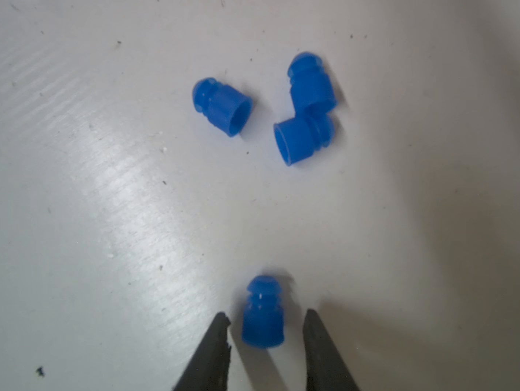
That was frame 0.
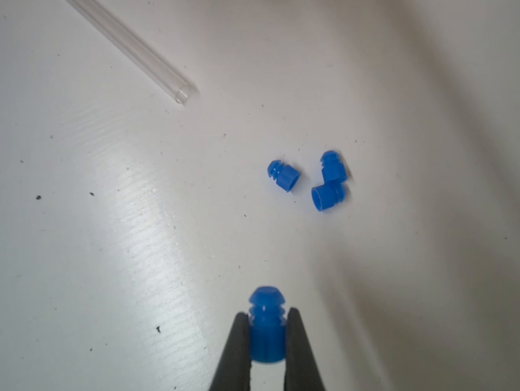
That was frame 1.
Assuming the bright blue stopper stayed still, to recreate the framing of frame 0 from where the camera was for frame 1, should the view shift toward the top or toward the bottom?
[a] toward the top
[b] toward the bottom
b
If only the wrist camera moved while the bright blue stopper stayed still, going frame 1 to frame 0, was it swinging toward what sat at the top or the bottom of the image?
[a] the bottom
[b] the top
a
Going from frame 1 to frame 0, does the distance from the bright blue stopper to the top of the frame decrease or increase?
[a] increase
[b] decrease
b
